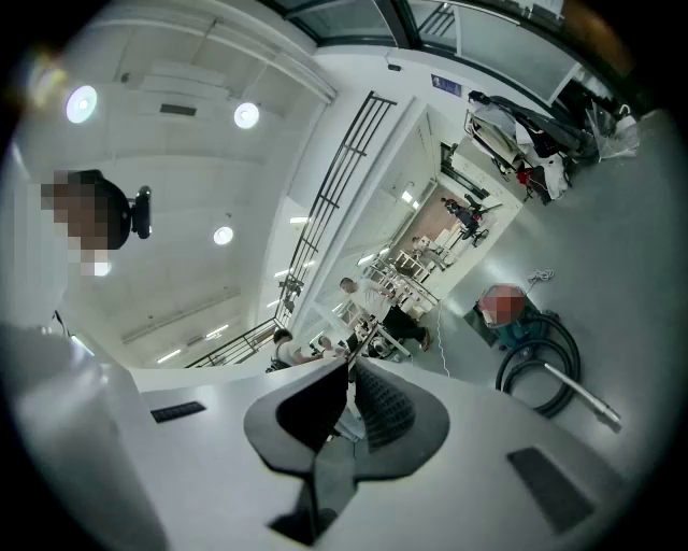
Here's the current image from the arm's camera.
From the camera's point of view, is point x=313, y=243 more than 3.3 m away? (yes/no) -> yes
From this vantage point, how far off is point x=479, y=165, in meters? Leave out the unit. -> 2.22
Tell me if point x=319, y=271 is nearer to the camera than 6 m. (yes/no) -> yes
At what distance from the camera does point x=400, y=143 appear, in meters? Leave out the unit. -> 2.42
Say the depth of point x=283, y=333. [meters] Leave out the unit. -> 1.97
